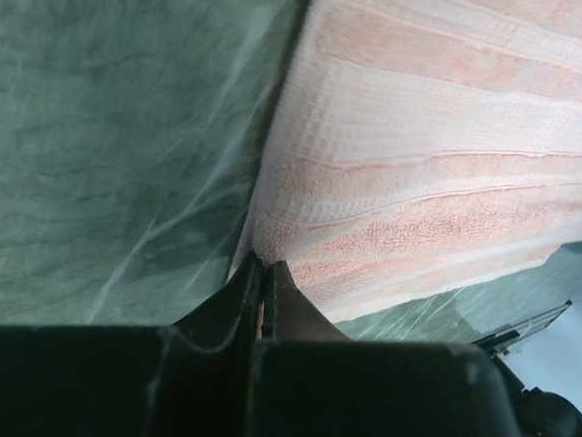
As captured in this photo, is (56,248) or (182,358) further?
(56,248)

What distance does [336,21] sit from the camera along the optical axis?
0.107 m

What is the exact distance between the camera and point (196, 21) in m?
0.090

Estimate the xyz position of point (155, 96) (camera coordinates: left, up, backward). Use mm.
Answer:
(34, 31, -97)

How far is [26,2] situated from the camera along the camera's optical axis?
73mm

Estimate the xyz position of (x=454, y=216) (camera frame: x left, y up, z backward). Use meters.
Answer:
(-0.086, 0.001, -0.209)

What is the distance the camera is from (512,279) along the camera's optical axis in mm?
392

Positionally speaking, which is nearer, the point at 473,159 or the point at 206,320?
the point at 206,320

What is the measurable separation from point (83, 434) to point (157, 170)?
0.299 ft

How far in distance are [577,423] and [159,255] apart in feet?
1.892

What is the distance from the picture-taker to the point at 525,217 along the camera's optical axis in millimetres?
262

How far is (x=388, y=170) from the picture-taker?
0.507 ft

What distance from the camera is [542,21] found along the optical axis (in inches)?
5.74

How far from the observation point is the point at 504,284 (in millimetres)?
391

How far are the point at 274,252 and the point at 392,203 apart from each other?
58 mm

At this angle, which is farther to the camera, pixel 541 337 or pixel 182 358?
pixel 541 337

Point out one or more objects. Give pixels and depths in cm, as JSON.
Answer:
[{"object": "pink cloth", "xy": [446, 151], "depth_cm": 17.0}]

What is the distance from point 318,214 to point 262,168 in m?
0.030
